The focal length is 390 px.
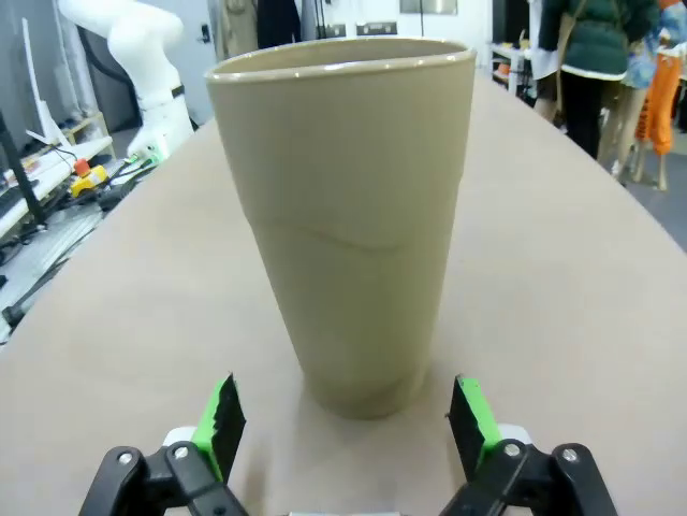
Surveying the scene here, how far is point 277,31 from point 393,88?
390.4cm

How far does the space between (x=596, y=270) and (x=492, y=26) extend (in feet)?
13.369

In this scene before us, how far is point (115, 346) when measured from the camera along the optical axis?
230 mm

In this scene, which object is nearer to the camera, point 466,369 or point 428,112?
point 428,112

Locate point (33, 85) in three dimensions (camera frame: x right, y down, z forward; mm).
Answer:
(-781, -467, 666)

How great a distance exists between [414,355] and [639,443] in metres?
0.132

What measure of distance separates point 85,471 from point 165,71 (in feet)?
2.762

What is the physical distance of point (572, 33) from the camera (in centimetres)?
127.6

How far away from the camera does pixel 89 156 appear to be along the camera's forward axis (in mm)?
950

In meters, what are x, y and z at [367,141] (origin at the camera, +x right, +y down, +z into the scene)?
(0.006, -0.032, 0.092)

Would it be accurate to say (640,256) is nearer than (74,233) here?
Yes

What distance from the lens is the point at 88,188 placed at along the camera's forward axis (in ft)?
2.499

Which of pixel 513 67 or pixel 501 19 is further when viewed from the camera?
pixel 501 19

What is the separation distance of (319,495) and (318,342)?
0.230 ft

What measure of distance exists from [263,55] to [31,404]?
10.05 inches

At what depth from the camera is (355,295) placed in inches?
4.99

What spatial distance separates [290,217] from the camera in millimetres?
111

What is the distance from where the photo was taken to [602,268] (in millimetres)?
251

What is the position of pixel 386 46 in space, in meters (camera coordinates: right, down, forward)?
(0.017, -0.093, 0.142)

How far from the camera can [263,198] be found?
0.365 feet

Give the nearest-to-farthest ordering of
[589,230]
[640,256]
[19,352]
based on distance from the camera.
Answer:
[19,352], [640,256], [589,230]

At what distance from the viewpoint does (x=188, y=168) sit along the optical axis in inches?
18.67

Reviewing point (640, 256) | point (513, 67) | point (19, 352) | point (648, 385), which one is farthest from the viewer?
point (513, 67)
